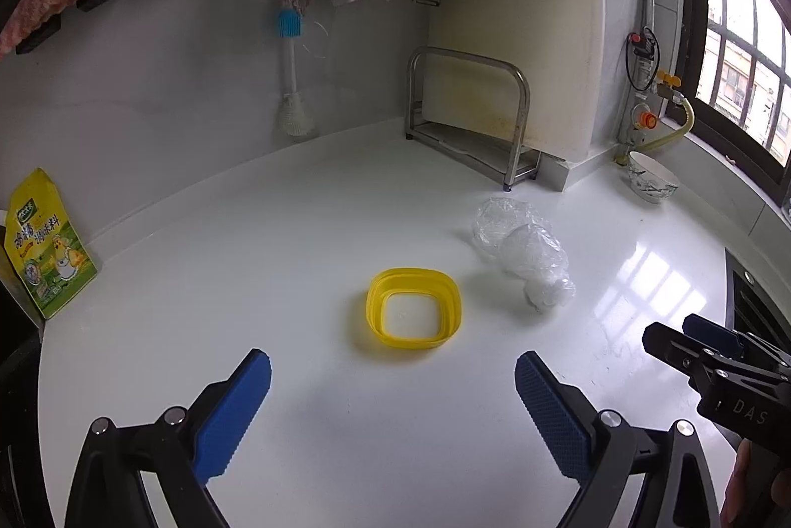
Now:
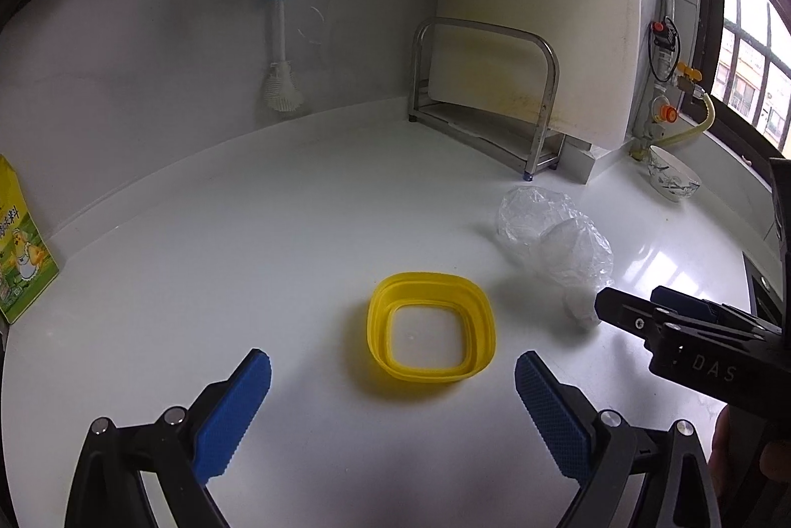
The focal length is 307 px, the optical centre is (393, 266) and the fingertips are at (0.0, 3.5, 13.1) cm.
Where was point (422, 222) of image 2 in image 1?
[412, 229]
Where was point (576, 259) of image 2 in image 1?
[528, 256]
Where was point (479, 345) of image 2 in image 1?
[451, 320]
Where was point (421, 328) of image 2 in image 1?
[408, 309]
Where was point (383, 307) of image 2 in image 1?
[378, 294]
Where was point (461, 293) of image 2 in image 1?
[439, 284]
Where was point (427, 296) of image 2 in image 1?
[413, 286]
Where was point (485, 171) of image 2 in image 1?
[471, 182]
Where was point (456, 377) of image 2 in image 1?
[434, 343]
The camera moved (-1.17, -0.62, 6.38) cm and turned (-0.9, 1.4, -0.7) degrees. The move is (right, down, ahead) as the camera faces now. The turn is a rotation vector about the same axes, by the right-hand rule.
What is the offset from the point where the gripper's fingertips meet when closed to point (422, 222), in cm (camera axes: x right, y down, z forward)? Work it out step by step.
Same point in image 1: (412, 229)
Lens distortion: small
With the camera's turn undone = (412, 229) rotated by (0.9, -1.4, 0.7) degrees = (405, 224)
Disparity in x = 405 − 422 = -17 px
Pixels from centre = 405 − 393 = 12 px
Depth = (focal length × move right − pixels from centre × move ahead) ÷ disparity = (307 × (-1.17) − 12 × 6.38) ÷ (-17) = (-359.19 − 76.56) ÷ (-17) = -435.75 ÷ (-17) = 25.6 cm
Right of the camera = (x − centre x) × depth ÷ focal length = (422 − 393) × 25.6 ÷ 307 = 2.4 cm
Down from the camera = (y − centre y) × depth ÷ focal length = (222 − 266) × 25.6 ÷ 307 = -3.7 cm
Offset = (right, down, depth) − fingertips = (2.4, -3.7, 25.6) − (0.0, 3.5, 13.1) = (2.4, -7.2, 12.5) cm
If I closed now, would that point be between the fingertips? no
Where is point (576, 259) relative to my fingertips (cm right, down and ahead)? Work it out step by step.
Same point in image 1: (528, 256)
Lens distortion: too large to triangulate
Depth by eye ≈ 17.0 cm
Right of the camera ≈ 11.6 cm
Down from the camera ≈ -0.4 cm
Offset = (right, down, depth) − fingertips = (11.6, -0.4, 17.0) − (0.0, 3.5, 13.1) = (11.6, -3.9, 3.9) cm
If I closed now, would that point be between the fingertips? no
